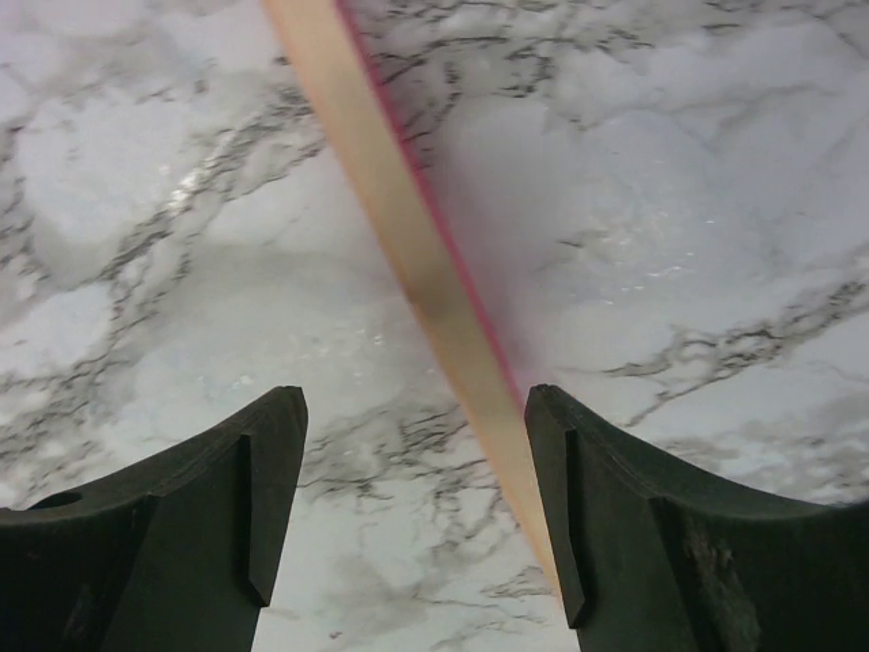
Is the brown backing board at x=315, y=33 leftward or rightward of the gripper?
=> left
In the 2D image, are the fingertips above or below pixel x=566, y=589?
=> above
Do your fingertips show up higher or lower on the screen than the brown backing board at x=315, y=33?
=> lower
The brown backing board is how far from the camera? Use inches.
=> roughly 5.4 inches
